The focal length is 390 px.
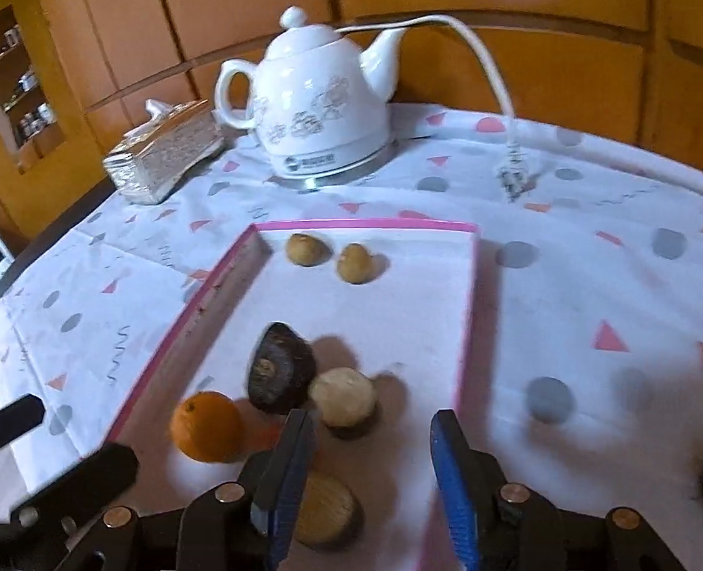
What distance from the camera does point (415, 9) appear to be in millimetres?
363

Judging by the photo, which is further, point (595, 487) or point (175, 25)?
point (175, 25)

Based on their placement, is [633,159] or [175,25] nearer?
[633,159]

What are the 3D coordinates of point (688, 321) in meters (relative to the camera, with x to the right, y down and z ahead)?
(0.237, 0.020, 0.193)

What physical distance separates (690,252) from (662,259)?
31 millimetres

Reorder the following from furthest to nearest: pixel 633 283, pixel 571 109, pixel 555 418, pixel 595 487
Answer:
pixel 571 109, pixel 633 283, pixel 555 418, pixel 595 487

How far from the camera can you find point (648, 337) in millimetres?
195

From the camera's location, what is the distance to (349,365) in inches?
8.89

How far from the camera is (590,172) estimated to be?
333mm

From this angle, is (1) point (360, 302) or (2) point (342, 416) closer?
(2) point (342, 416)

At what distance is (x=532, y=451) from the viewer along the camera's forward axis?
0.538ft

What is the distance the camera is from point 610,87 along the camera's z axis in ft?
0.97

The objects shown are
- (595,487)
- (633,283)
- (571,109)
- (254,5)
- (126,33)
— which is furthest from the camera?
(126,33)

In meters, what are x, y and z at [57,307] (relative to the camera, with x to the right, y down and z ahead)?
(-0.370, 0.019, 0.379)

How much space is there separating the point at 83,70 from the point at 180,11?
2.031ft

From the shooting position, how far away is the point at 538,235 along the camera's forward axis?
0.27 metres

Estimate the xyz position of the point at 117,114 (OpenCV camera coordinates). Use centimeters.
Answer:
(-68.8, -51.5, 89.6)

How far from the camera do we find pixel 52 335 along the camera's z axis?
339 mm

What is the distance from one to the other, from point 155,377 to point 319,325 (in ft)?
0.38

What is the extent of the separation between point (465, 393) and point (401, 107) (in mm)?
388

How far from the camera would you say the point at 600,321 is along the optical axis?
21.1 cm

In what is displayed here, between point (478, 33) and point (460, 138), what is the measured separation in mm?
132

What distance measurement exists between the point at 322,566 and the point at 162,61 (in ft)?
2.90
